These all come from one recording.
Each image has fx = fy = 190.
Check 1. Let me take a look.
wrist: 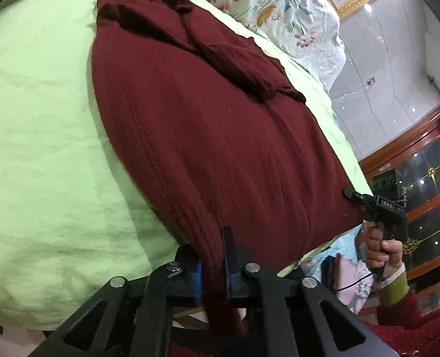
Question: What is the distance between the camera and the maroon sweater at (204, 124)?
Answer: Looks like 0.155 metres.

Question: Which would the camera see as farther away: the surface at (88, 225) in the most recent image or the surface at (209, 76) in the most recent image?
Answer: The surface at (209, 76) in the most recent image, it's more distant.

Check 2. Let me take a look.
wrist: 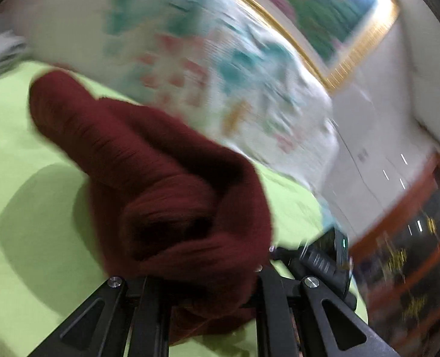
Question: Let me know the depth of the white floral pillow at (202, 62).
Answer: 0.374 metres or so.

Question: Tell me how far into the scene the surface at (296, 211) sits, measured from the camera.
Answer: Its depth is about 0.628 metres.

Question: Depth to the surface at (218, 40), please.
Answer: The camera is 0.354 metres from the surface at (218, 40).

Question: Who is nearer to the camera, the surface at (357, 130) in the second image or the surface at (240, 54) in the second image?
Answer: It's the surface at (240, 54) in the second image.

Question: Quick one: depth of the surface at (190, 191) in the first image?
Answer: Roughly 0.113 metres from the viewpoint.

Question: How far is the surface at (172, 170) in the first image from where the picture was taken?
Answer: Roughly 0.112 metres from the viewpoint.

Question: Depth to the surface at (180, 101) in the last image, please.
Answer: Estimated at 0.431 metres.

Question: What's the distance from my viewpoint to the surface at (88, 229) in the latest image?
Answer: Close to 0.170 metres.

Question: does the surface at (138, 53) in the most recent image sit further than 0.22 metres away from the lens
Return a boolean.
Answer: True

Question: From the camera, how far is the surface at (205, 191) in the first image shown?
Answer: The camera is 0.134 metres from the surface at (205, 191) in the first image shown.

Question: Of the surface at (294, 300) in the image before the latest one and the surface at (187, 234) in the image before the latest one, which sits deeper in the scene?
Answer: Probably the surface at (187, 234) in the image before the latest one.

